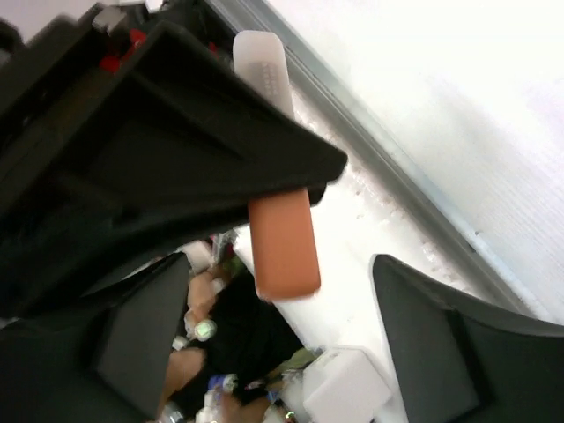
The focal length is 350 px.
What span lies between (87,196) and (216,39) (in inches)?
16.68

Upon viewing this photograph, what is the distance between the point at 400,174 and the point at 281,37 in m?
0.183

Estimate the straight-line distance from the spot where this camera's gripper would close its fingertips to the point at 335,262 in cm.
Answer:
36.7

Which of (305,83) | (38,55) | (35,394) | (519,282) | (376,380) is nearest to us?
(35,394)

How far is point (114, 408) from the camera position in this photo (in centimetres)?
8.5

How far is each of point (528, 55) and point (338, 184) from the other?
0.226 m

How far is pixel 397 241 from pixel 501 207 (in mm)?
126

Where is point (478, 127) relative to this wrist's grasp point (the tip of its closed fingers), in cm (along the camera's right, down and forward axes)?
(13.7, -7.7, 8.7)

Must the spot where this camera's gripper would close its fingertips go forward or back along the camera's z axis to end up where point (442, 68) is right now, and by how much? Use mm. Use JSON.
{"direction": "forward", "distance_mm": 87}

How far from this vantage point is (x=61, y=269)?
9.0cm

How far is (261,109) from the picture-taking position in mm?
129

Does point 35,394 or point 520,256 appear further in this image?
point 520,256

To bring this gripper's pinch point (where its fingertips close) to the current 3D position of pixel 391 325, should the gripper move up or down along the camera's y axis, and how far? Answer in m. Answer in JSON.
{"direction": "down", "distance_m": 0.020}

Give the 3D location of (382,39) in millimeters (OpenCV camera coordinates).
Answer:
(79, -130, 261)

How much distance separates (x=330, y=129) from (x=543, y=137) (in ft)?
0.638

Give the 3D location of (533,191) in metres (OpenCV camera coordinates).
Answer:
(0.169, -0.012, 0.228)

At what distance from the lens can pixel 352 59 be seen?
0.295 m

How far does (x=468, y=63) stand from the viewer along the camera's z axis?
0.724ft

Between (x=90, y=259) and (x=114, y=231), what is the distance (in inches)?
0.53

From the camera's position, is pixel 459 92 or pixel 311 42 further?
pixel 311 42

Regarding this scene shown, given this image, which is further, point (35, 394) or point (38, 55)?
point (38, 55)

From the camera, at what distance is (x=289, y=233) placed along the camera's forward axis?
12.3cm

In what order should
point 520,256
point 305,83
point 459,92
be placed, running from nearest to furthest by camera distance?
point 459,92
point 520,256
point 305,83

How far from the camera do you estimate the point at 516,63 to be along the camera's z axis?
199 millimetres

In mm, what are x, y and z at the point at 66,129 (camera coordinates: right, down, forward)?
(-56, -21, 91)

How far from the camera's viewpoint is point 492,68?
8.31 inches

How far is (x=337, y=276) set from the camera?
0.521 meters
